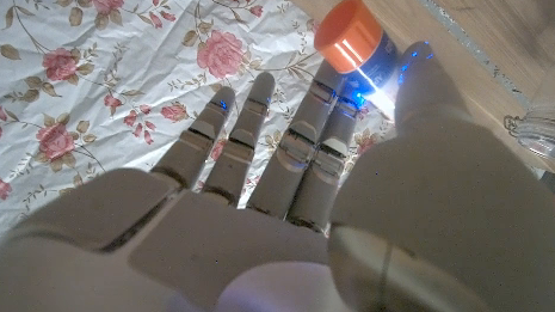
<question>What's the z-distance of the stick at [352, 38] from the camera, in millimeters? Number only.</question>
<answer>108</answer>
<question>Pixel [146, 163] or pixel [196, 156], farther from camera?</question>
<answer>pixel [146, 163]</answer>
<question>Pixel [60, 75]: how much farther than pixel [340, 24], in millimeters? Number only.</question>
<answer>311</answer>
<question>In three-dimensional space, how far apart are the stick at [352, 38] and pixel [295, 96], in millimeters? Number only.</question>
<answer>449</answer>
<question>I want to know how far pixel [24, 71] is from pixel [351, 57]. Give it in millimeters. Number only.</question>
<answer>517</answer>
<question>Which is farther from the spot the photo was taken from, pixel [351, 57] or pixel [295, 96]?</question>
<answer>pixel [295, 96]</answer>
